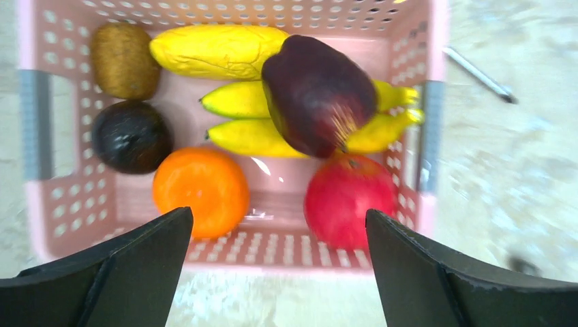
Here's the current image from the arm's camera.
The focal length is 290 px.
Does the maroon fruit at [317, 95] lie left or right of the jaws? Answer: right
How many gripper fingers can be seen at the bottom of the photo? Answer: Two fingers
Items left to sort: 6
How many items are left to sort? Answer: 6 items
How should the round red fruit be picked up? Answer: Grip it gently around its sides so that it isn't squeezed too hard or dropped.
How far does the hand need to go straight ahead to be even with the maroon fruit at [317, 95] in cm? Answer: 6.8
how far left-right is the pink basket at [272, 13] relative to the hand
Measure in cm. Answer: 0.8 to the left
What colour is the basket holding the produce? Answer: The basket is pink.
